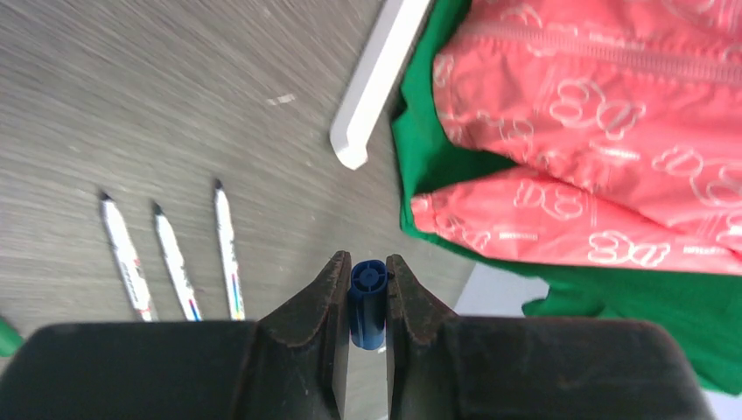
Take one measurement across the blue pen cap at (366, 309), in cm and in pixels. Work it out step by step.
Actual size ~ 3.3 cm
Edge pixels: (365, 349), (369, 260)
Apparent size = sqrt((369 - 365)**2 + (349 - 260)**2) = 89 px
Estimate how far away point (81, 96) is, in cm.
17.6
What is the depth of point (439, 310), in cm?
8.5
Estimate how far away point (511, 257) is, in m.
0.44
